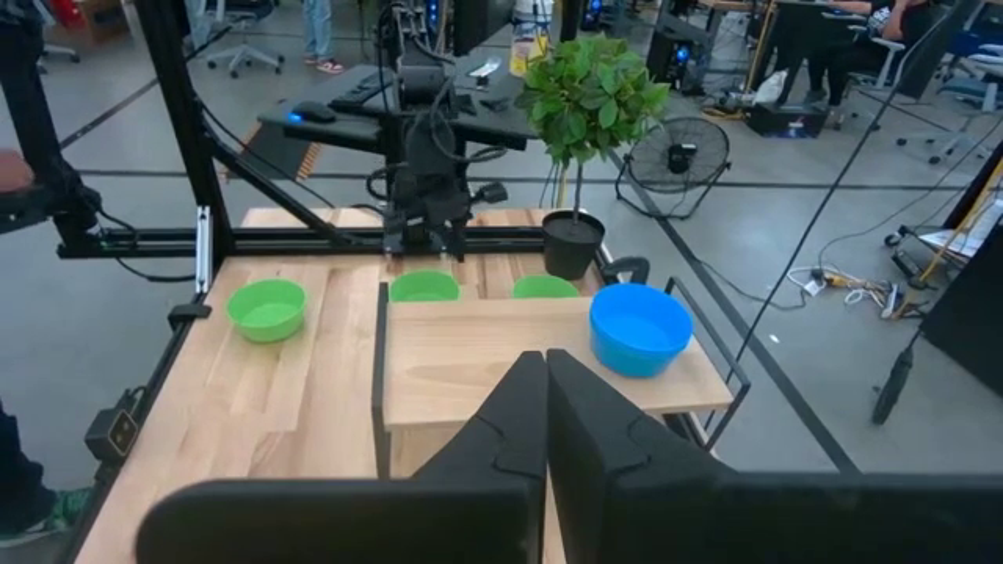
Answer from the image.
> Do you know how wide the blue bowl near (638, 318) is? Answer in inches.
4.5 inches
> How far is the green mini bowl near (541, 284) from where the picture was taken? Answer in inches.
36.8 inches
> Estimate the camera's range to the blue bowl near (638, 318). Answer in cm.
63.1 centimetres
